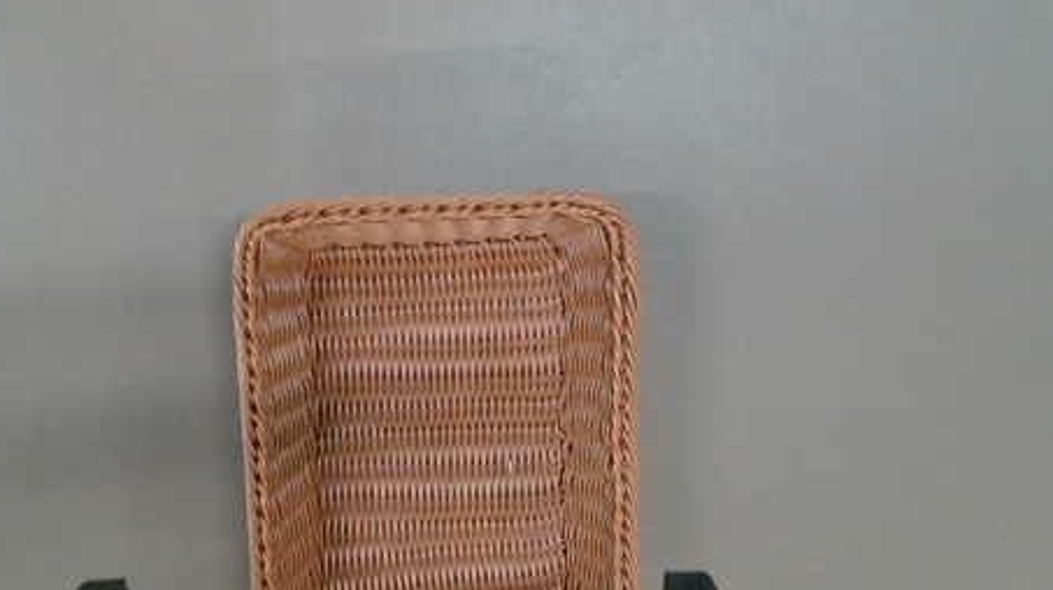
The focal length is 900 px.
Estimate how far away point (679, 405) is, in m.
0.616
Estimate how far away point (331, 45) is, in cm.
58.2
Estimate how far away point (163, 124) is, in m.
0.587
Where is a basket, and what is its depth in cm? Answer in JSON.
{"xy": [435, 347], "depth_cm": 60.4}
